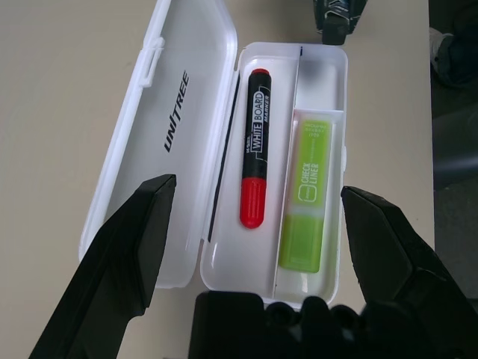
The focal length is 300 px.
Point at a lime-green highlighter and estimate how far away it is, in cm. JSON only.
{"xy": [304, 211], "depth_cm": 19.3}
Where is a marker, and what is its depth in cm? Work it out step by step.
Pixel: (255, 164)
Edges: (245, 147), (268, 149)
Span in the image = √((268 - 245)² + (149 - 147)²) = 23 px
Real span ≈ 1.6 cm
Depth = focal length · real span / span in the image = 300 · 1.6 / 23 = 20.9 cm
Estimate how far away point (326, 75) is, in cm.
24.0
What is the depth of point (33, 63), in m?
0.295
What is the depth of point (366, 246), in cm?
9.9
